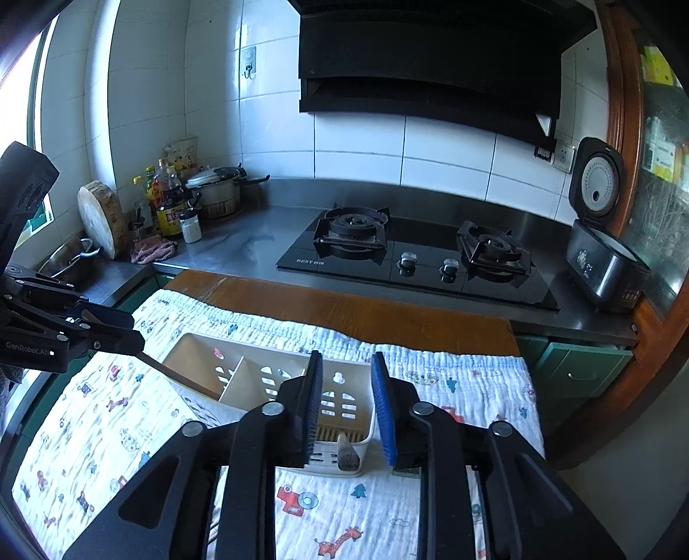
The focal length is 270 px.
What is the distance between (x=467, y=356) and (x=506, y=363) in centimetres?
7.5

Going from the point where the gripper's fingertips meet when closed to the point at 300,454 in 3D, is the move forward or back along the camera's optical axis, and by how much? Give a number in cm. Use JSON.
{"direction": "back", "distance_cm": 6.6}

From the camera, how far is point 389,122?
2.539 ft

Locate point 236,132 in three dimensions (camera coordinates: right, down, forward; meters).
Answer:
(-0.447, -0.675, 0.897)

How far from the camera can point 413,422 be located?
2.82 inches

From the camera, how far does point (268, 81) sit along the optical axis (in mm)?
747

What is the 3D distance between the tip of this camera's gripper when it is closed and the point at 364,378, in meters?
0.10

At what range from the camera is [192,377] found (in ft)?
0.78

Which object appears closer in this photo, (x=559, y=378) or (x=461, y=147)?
(x=559, y=378)

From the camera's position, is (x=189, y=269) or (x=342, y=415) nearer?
(x=342, y=415)

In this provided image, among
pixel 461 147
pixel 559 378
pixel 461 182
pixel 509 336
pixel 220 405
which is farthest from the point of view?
pixel 461 182

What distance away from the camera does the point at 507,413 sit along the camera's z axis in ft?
0.98

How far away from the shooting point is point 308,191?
3.192 ft

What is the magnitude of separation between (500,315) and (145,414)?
691mm

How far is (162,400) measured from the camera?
12.01 inches

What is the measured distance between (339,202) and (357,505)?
944 mm

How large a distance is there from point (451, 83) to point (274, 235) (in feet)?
2.46

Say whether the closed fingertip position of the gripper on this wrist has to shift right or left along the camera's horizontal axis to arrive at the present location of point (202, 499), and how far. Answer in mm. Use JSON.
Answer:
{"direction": "left", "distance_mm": 39}

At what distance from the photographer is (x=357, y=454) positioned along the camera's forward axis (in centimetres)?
20.3

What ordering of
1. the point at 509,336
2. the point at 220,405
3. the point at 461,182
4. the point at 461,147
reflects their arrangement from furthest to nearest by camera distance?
1. the point at 461,182
2. the point at 461,147
3. the point at 509,336
4. the point at 220,405

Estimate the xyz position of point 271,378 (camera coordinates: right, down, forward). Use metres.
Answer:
(-0.071, 0.083, 0.245)

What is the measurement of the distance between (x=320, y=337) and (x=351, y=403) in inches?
7.38

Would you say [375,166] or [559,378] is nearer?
[559,378]

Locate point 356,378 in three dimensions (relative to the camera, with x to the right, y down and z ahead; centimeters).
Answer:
(1.1, 7.3, 22.0)

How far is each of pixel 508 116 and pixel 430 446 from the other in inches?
38.48

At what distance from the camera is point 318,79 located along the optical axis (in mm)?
685

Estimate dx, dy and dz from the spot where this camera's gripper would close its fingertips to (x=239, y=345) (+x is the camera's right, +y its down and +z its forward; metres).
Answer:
(-0.097, 0.011, 0.098)
